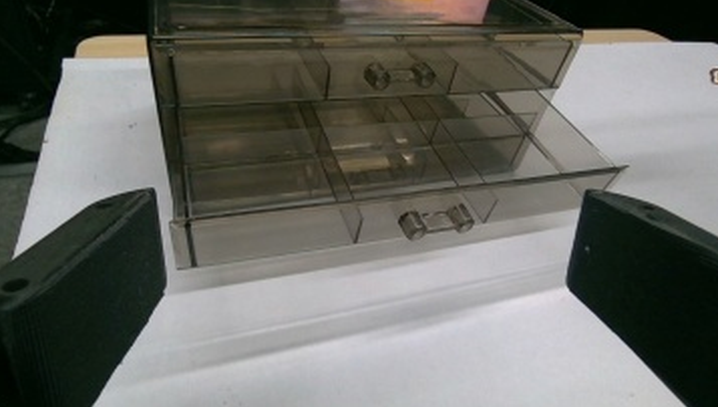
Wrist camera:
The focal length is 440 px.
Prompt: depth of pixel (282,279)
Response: 22.3 cm

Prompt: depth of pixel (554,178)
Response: 22.4 cm

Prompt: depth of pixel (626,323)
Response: 9.0 cm

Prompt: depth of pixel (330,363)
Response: 19.5 cm

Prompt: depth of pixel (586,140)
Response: 25.7 cm

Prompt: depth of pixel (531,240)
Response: 27.5 cm

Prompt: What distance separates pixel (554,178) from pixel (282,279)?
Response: 14.7 cm

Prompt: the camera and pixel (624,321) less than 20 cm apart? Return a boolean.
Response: True

